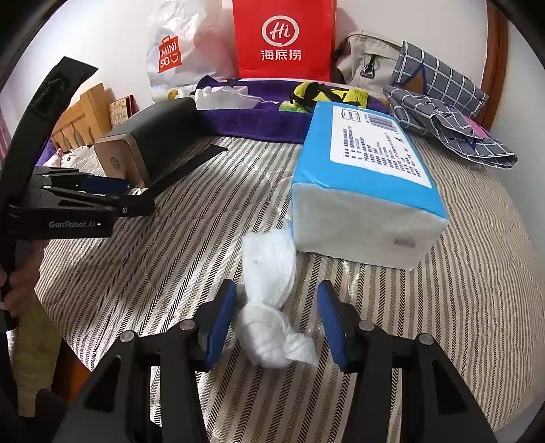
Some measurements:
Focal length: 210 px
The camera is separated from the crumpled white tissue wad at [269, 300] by 4 in.
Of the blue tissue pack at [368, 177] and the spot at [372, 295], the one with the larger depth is the spot at [372, 295].
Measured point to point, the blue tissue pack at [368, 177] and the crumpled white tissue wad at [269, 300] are 3 in apart.
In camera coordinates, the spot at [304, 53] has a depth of 13 in.
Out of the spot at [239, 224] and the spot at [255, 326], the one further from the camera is the spot at [239, 224].
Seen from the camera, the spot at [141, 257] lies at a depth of 5 in.
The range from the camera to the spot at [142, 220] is 6 in.
